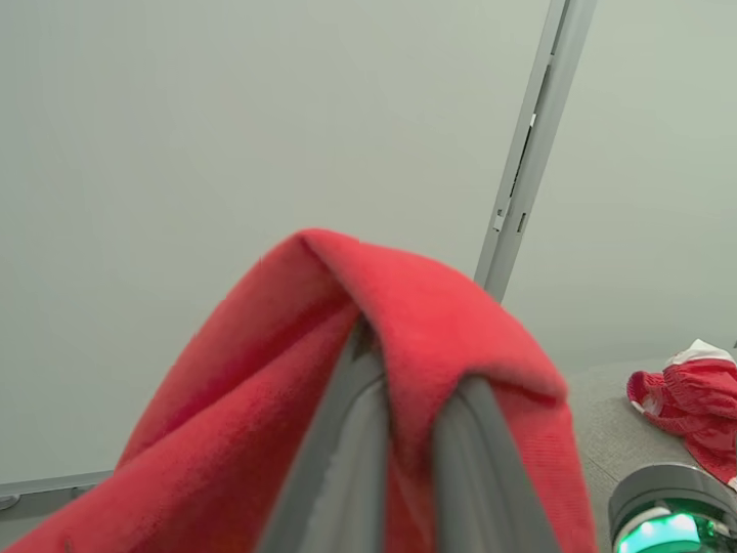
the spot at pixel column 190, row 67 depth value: 540 millimeters
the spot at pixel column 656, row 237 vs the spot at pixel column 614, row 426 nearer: the spot at pixel column 614, row 426
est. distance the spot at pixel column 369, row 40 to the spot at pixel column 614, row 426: 538 millimeters
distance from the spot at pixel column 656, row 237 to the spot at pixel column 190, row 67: 941 millimeters
